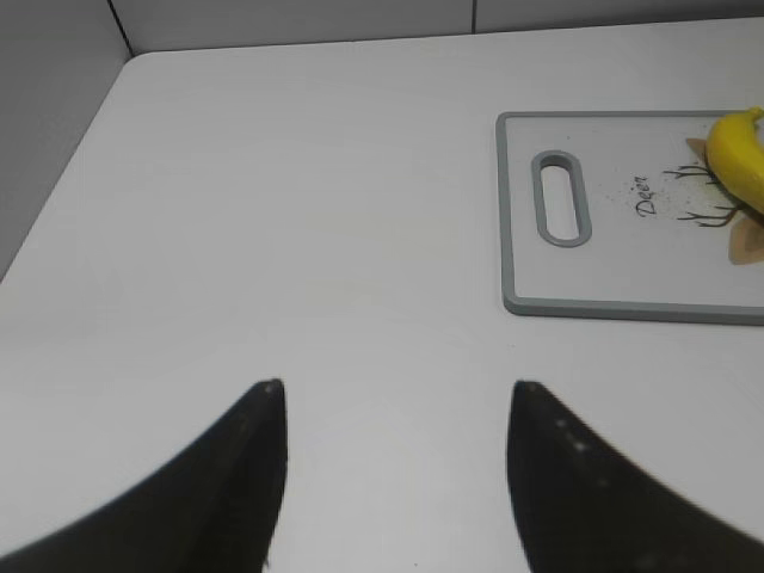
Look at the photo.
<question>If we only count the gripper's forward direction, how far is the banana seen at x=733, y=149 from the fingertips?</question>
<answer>The banana seen at x=733, y=149: 35.3 centimeters.</answer>
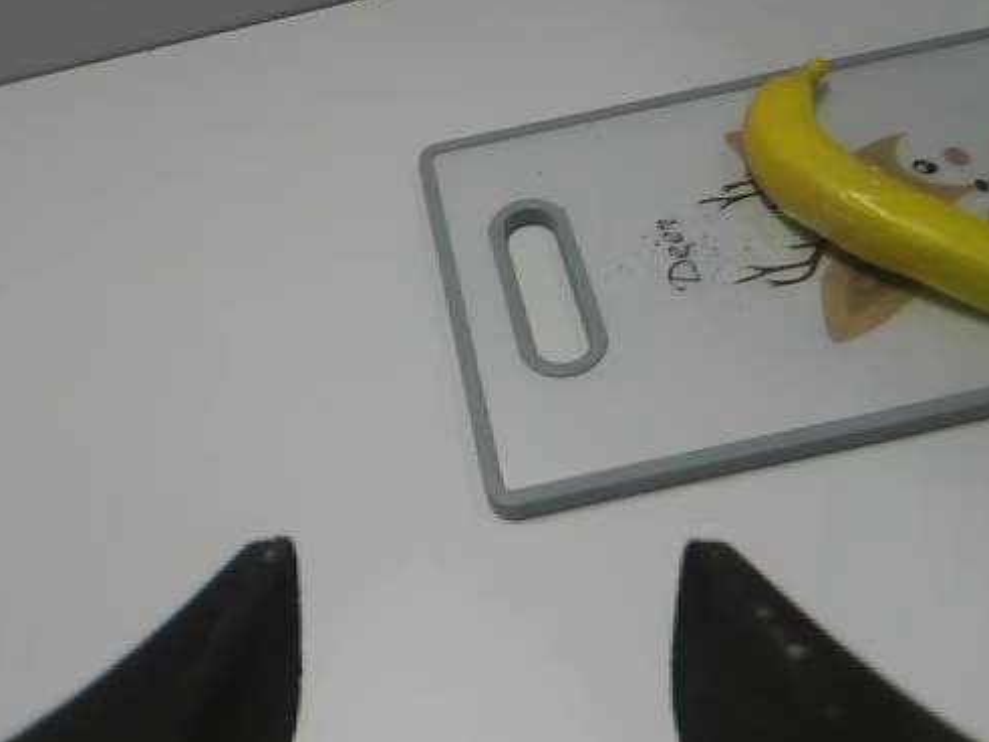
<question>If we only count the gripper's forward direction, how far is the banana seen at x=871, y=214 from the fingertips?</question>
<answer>The banana seen at x=871, y=214: 32.6 centimeters.</answer>
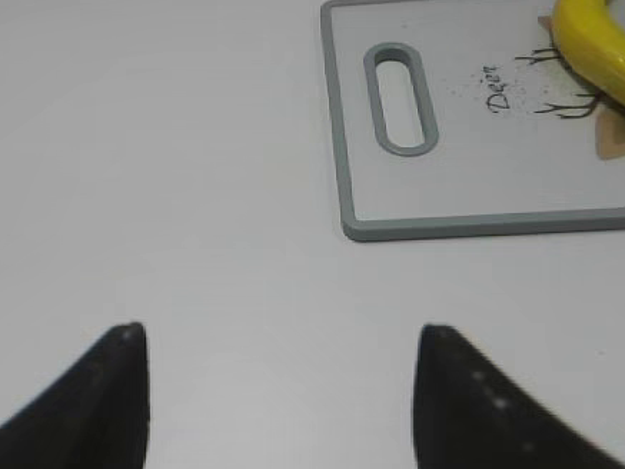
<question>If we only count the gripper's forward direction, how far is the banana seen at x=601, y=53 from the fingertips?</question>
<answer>The banana seen at x=601, y=53: 35.4 centimeters.</answer>
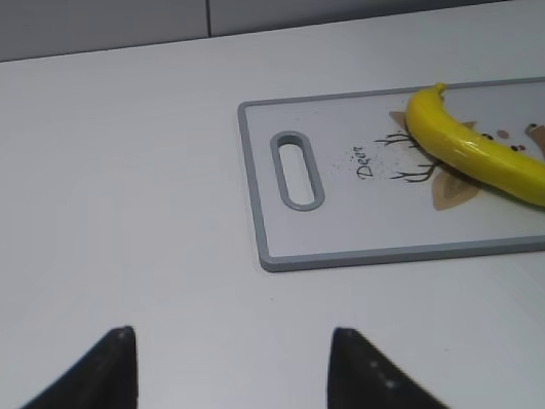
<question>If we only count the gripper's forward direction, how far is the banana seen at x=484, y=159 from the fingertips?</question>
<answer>The banana seen at x=484, y=159: 33.4 centimeters.</answer>
